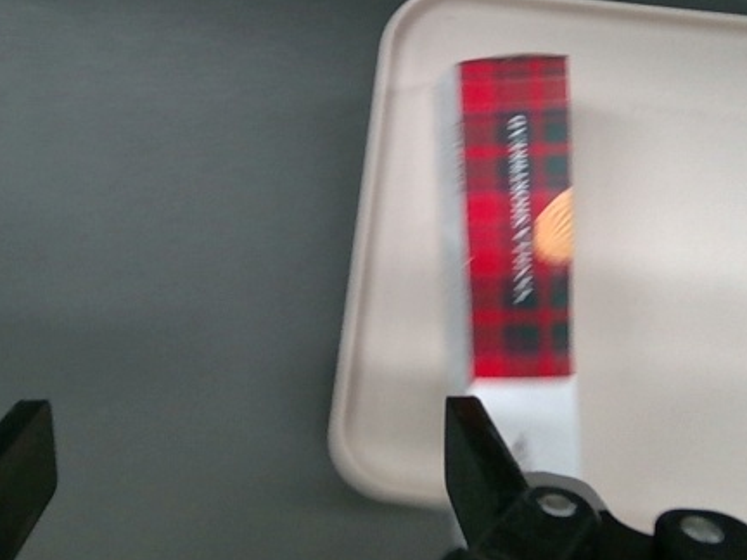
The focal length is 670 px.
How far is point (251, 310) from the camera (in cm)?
36.3
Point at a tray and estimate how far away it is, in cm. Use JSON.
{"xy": [706, 284], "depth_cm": 34.1}
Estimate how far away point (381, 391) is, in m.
0.36
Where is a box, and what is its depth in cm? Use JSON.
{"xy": [514, 237], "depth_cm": 24.3}
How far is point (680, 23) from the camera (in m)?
0.33
